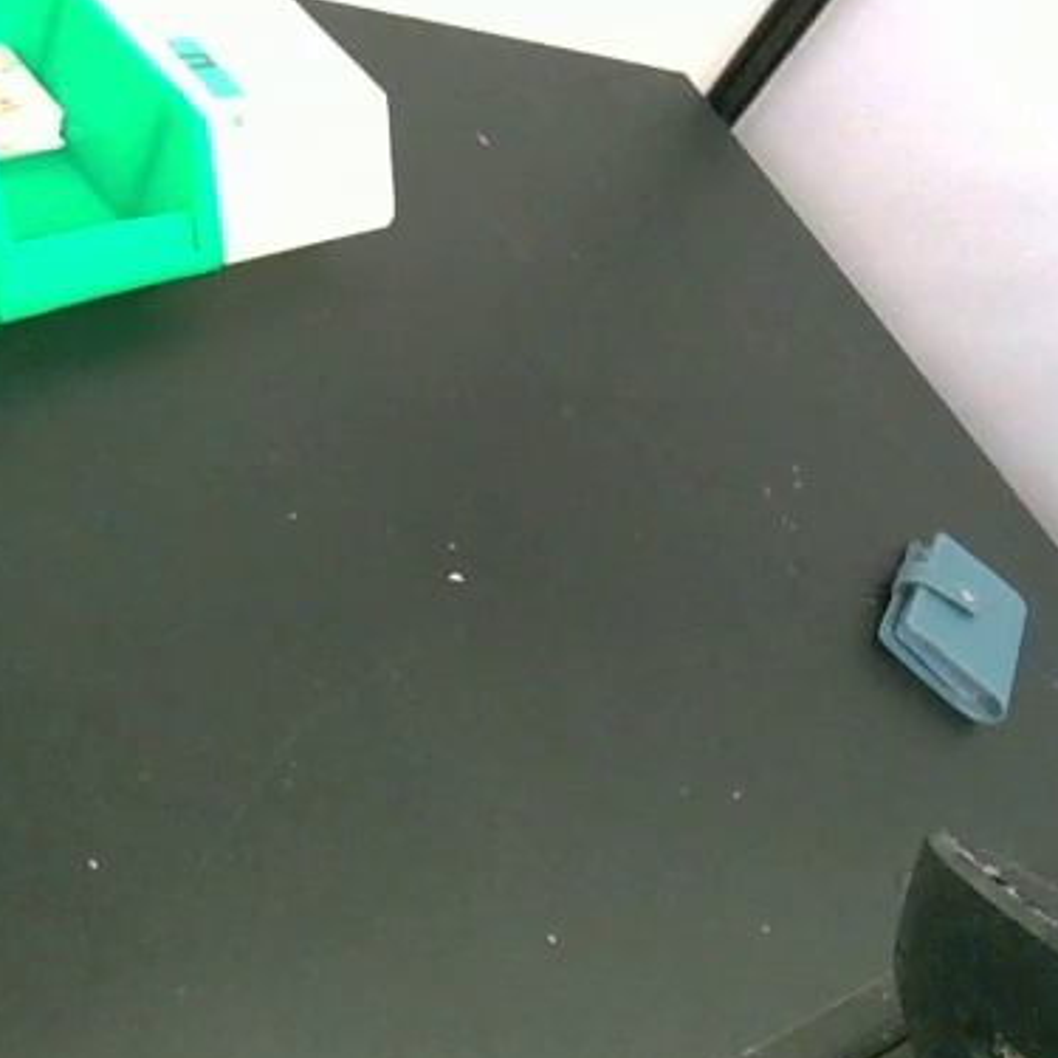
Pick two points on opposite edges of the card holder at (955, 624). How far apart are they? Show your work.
True size ≈ 8.2 cm
Edges: (899, 575), (1014, 674)
Size in pixels = √((1014 − 899)² + (674 − 575)²) = 152 px
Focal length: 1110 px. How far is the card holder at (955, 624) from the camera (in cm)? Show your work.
Distance = focal length × true size ÷ size in pixels = 1110 × 8.2 ÷ 152 = 59.9 cm
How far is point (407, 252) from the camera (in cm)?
63.9
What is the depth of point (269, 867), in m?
0.386
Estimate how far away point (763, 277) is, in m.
0.806
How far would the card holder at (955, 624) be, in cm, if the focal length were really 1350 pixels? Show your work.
Distance = focal length × true size ÷ size in pixels = 1350 × 8.2 ÷ 152 = 72.8 cm
